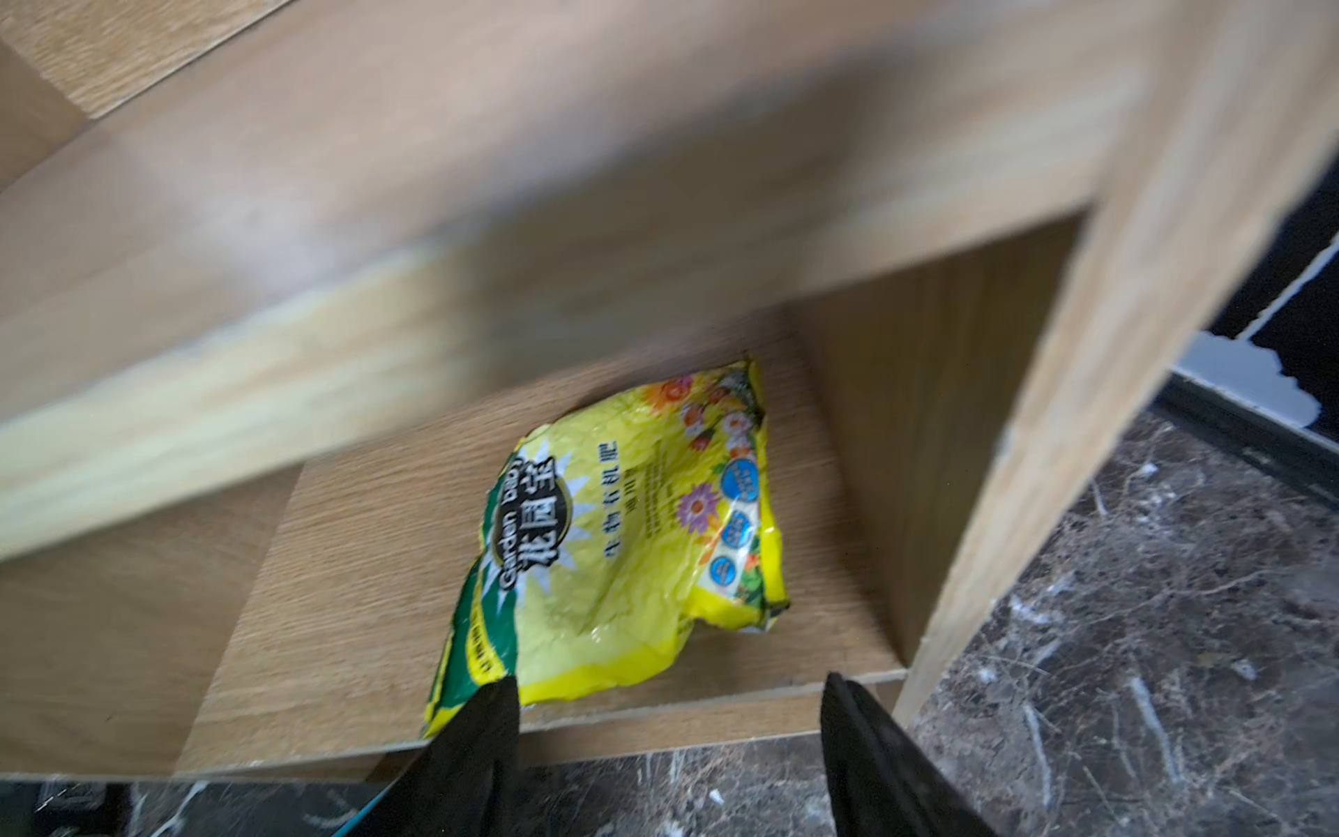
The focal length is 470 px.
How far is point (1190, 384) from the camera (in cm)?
30.6
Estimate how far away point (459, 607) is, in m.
0.172
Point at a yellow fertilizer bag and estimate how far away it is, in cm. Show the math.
Location: (630, 538)
Edge pixels: (557, 421), (625, 685)
Apparent size = √((625 − 557)² + (685 − 421)²) = 273 px
True size ≈ 9.2 cm
Depth = focal length × true size ÷ apparent size = 470 × 9.2 ÷ 273 = 15.8 cm
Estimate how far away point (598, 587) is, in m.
0.148
